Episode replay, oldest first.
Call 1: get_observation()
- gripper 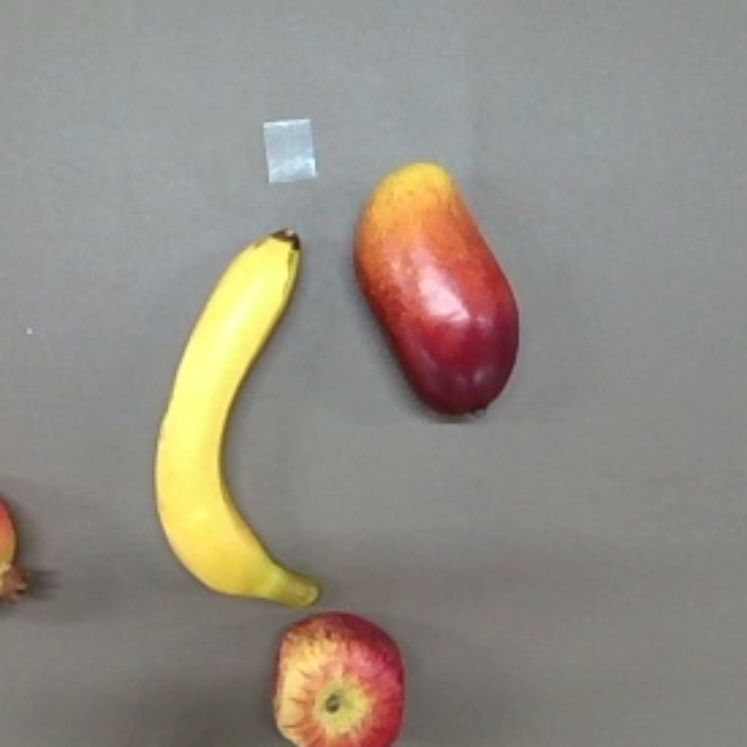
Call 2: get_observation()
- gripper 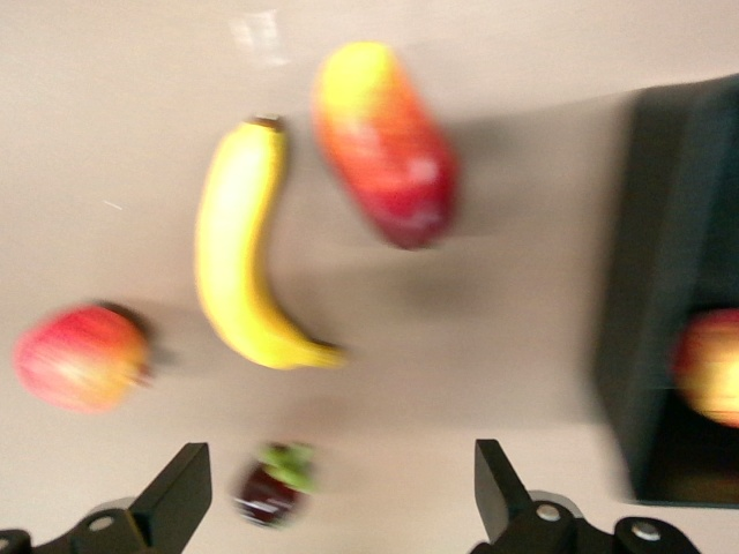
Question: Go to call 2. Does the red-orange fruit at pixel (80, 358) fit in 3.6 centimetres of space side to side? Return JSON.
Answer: {"value": false}

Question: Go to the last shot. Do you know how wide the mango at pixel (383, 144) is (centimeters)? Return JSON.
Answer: {"value_cm": 6.2}

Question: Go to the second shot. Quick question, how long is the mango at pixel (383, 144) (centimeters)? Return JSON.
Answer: {"value_cm": 11.8}

